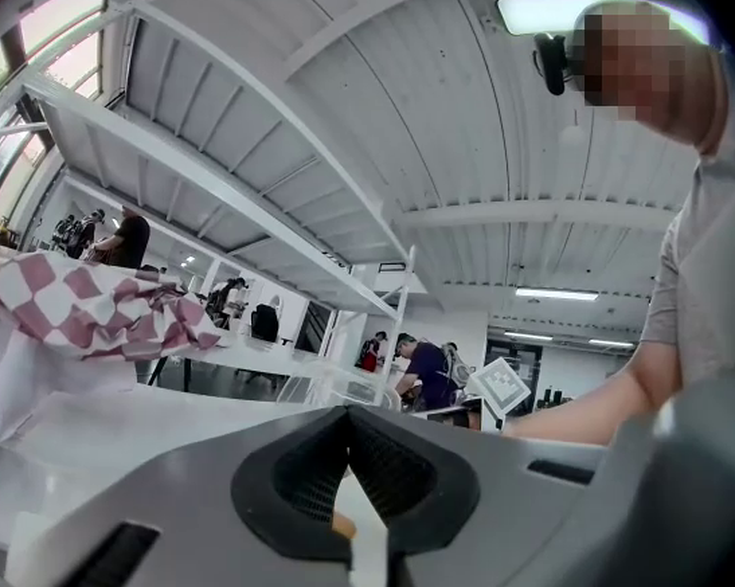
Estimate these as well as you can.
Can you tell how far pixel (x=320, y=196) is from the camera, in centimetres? 102.7cm
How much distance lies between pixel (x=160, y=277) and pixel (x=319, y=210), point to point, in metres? 0.929m
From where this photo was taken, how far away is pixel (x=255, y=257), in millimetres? 923mm
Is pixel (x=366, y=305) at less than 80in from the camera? yep
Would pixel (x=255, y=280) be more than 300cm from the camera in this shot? yep
